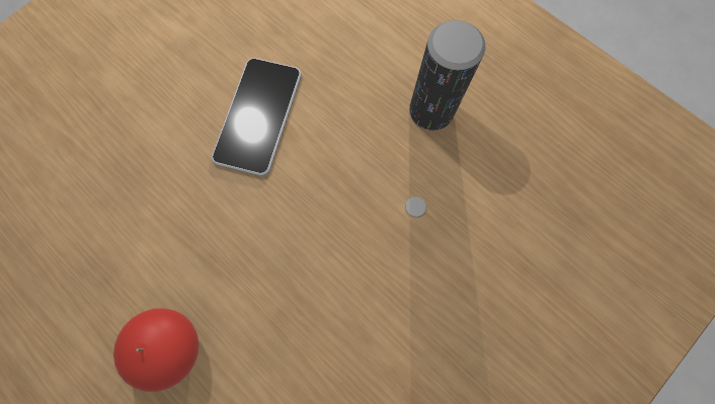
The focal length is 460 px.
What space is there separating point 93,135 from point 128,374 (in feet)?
0.956

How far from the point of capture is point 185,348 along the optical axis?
41.9 centimetres

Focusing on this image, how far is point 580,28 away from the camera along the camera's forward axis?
4.629ft

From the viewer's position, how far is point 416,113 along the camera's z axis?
0.528 m

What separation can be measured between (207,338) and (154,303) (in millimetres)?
70

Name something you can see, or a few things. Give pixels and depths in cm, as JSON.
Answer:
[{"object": "phone", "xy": [256, 117], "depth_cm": 53.9}, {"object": "coin", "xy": [415, 207], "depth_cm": 51.9}, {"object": "can", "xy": [446, 73], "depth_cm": 43.3}]

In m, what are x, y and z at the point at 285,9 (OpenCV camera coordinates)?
(-0.094, -0.249, 0.594)

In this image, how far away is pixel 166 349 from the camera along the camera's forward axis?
40.6 centimetres

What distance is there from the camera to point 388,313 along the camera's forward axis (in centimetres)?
48.7

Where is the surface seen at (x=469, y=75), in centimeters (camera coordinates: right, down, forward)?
(10.5, -11.9, 44.1)

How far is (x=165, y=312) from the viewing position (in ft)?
1.412

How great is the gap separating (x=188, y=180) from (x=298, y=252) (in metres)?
0.153

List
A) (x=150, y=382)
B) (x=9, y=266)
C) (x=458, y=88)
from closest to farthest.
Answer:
1. (x=150, y=382)
2. (x=458, y=88)
3. (x=9, y=266)

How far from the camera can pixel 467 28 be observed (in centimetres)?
43.2

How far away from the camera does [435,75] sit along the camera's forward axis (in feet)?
1.453

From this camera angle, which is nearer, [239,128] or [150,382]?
[150,382]

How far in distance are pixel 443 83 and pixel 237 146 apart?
240 mm

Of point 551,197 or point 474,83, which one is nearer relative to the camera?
point 551,197
